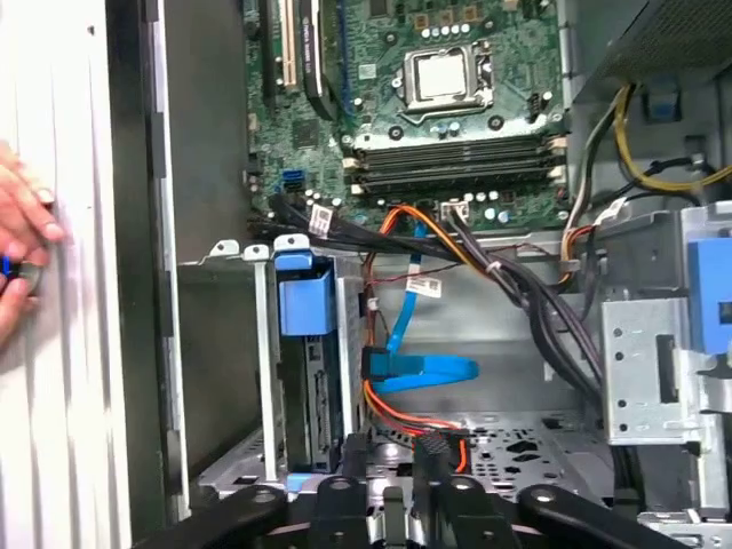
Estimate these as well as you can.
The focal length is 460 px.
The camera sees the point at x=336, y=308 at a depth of 23 centimeters.
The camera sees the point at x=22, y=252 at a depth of 39 centimeters.
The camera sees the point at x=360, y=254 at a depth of 32 centimeters.
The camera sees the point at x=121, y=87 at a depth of 21 centimeters.
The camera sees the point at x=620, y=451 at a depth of 21 centimeters.
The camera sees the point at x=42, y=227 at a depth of 41 centimeters.
